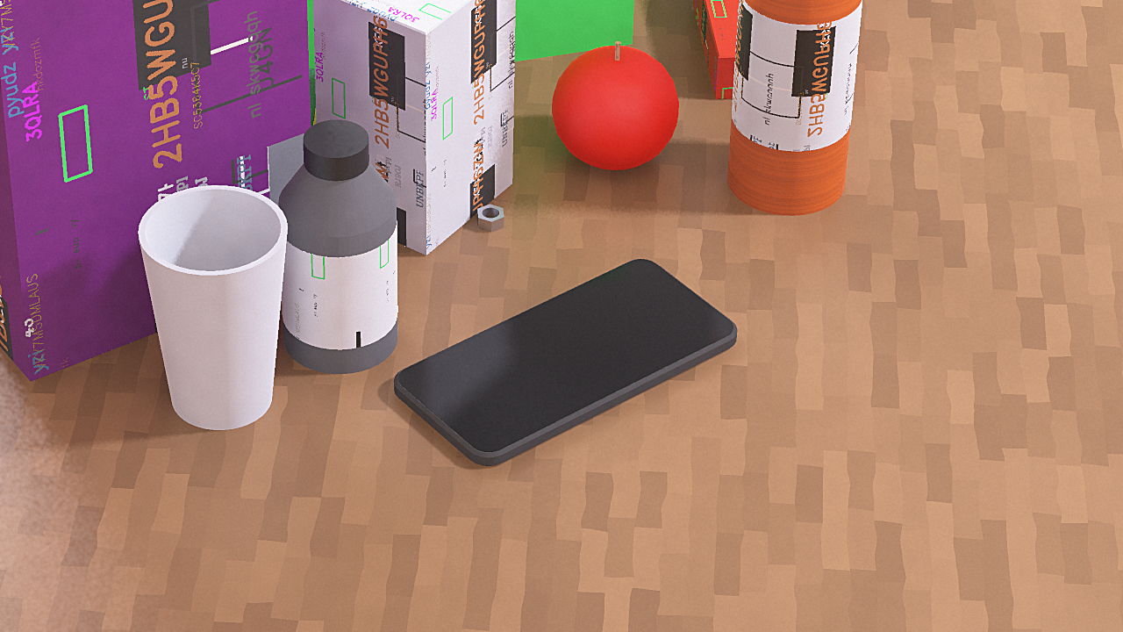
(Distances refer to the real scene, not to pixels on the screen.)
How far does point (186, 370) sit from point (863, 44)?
18.53 inches

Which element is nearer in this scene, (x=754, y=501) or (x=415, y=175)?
(x=754, y=501)

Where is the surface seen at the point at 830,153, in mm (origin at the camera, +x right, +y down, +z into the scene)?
(134, -81, 1654)

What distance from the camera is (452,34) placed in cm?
157.6

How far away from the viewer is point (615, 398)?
154.5cm

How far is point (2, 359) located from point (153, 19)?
195 mm

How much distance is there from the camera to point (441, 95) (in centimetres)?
158.9

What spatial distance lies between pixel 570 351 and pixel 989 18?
381 millimetres

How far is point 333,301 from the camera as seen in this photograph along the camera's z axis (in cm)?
153.7

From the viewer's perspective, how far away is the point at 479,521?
1.486 m

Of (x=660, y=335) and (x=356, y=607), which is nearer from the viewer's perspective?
(x=356, y=607)

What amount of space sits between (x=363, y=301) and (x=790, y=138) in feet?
0.794

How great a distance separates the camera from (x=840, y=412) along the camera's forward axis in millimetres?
1551

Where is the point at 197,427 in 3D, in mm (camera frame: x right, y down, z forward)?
(-168, 51, 1532)

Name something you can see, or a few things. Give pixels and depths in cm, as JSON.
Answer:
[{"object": "phone", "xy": [564, 362], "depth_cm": 156.2}, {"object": "nut", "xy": [490, 218], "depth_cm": 165.1}]

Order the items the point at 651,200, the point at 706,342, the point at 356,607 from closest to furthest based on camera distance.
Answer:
1. the point at 356,607
2. the point at 706,342
3. the point at 651,200

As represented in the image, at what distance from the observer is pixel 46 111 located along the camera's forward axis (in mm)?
1471

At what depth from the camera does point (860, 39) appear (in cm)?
179.5
